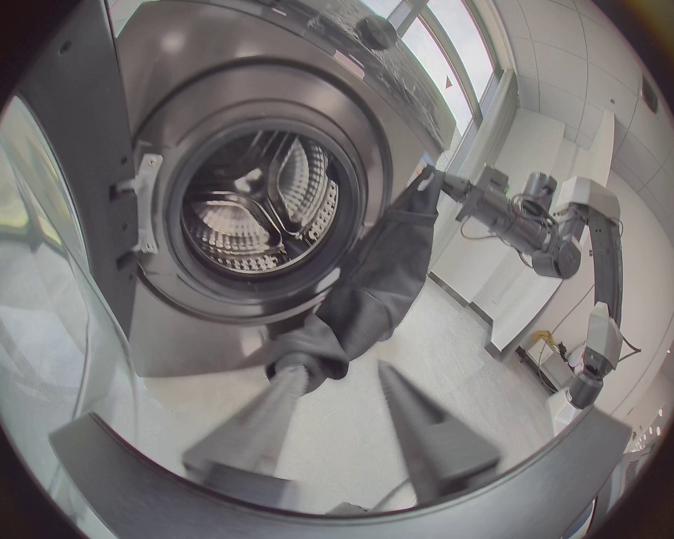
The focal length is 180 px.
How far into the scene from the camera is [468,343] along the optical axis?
4.096 ft

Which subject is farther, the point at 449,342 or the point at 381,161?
the point at 449,342

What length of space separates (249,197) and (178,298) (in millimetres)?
340

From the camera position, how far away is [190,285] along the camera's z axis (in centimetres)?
24.6

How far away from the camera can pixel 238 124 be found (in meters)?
0.16

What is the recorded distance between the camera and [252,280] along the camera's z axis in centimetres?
37.1

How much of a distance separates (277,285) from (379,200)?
10.80 inches

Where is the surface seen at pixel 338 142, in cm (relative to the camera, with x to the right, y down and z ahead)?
(0.2, -18.5, 23.1)

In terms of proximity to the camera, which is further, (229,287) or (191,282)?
(229,287)

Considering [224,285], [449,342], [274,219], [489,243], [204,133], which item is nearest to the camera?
[204,133]

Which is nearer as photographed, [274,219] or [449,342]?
[274,219]

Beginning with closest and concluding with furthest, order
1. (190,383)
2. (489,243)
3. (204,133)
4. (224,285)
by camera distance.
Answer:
(204,133) → (224,285) → (190,383) → (489,243)

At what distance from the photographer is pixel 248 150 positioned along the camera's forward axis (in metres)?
0.39

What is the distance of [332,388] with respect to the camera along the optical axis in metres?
0.55

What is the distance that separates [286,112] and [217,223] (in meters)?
0.41

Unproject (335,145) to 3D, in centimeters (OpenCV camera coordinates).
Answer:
(-0.2, -18.0, 23.1)

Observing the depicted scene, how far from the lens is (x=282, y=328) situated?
435 mm

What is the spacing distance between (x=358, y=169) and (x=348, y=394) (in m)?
0.66

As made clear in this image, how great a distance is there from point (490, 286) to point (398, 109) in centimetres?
246.2

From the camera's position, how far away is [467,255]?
1930 mm

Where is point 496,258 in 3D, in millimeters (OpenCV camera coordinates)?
(1843, -128, 1682)

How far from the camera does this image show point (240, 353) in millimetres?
413

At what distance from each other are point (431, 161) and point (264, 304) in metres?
0.48
